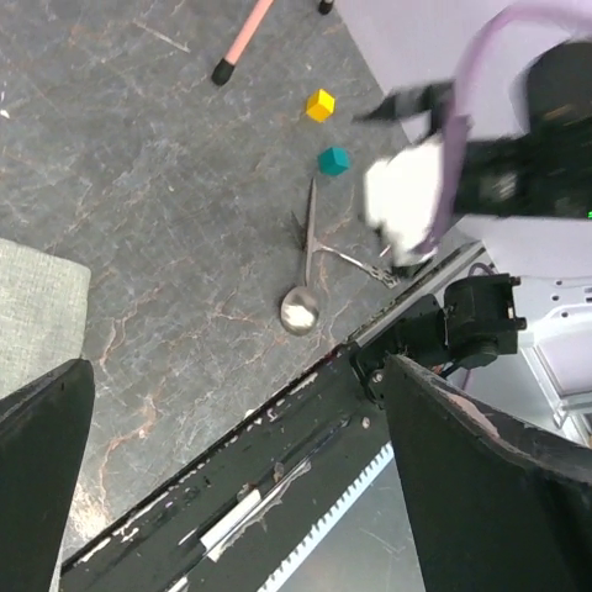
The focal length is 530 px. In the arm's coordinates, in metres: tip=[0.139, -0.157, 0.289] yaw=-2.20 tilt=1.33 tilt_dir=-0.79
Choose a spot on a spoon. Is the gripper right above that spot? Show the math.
Spoon: pixel (301, 311)
Spot straight below the gripper: (9, 457)
Offset right in the image ≈ 0.269 m
Offset up in the image ≈ 0.165 m
Image right, in the arm's axes = (cos(yaw), sin(yaw)) = (cos(-2.20), sin(-2.20)) = (-0.589, -0.808)
Image up, in the arm's axes = (-sin(yaw), cos(yaw)) = (0.808, -0.589)
Move = offset right × image right + offset up × image up = 0.269 × (-0.589, -0.808) + 0.165 × (0.808, -0.589) = (-0.025, -0.315) m
Goal = tip + move = (0.139, -0.157) + (-0.025, -0.315) = (0.114, -0.472) m
Distance to move = √((-0.025)² + (-0.315)²) = 0.316 m
Lined up (within 0.02 m)? 0.316 ≥ 0.02, so no
